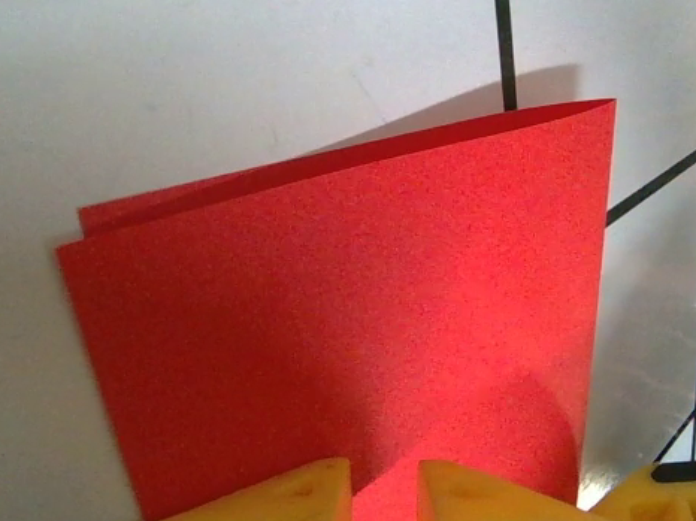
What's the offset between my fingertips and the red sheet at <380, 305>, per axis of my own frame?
Left: 0.0cm; up: 2.9cm; forward: 0.8cm.
